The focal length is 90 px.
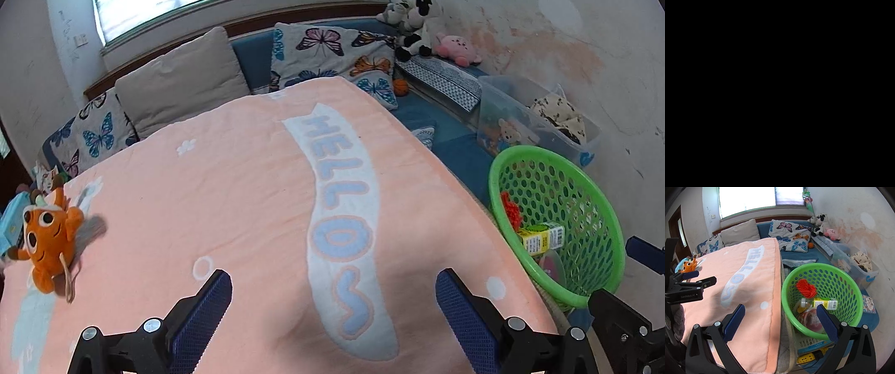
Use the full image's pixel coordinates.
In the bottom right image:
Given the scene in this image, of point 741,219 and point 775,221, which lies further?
point 741,219

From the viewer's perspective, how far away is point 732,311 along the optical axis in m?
0.200

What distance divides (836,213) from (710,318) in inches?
56.51

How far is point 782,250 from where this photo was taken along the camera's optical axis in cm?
108.5

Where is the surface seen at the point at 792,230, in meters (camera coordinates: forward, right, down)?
(1.062, 0.156, -0.666)

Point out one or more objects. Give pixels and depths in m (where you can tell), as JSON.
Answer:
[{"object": "small bottle", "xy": [820, 303]}, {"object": "bed", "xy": [745, 287], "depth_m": 0.261}, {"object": "yellow power strip", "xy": [808, 357]}]

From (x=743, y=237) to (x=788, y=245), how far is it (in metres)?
0.642

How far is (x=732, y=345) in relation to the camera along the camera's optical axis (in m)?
0.133

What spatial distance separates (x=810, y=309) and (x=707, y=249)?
1.640 m

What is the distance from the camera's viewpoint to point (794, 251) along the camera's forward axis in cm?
105.1

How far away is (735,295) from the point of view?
0.792 ft

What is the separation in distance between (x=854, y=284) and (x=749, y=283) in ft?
1.196

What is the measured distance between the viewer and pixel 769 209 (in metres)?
1.439

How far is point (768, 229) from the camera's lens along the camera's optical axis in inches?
44.45

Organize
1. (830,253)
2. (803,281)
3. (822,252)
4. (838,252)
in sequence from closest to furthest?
(803,281) < (838,252) < (830,253) < (822,252)

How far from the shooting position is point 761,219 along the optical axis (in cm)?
125.6

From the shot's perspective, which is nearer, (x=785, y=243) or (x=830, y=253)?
(x=830, y=253)

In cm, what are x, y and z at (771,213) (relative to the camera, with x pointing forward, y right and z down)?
(150.8, -19.5, -142.0)
